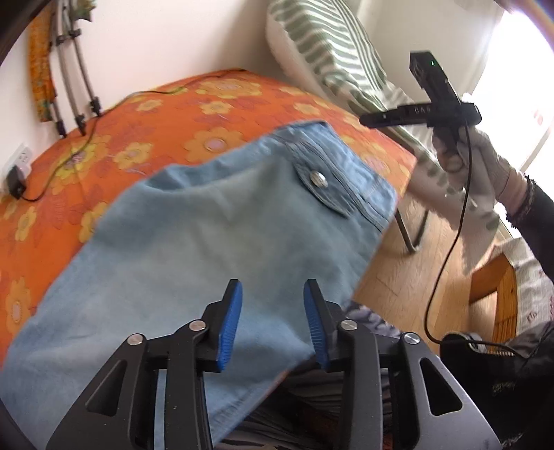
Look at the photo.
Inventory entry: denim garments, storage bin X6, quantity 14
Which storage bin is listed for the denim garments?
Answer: Bin X6
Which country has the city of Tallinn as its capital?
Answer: Tallinn is the capital of Estonia.
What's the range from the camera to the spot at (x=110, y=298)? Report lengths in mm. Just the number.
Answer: 152
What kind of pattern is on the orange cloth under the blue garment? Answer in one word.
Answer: Floral
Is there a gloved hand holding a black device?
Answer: Yes, there is.
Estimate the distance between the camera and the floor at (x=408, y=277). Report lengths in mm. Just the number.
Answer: 647
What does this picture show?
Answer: A blue garment is spread over an orange flowered cloth, with black gripper fingers in front and a gloved hand holding a black device on the right.
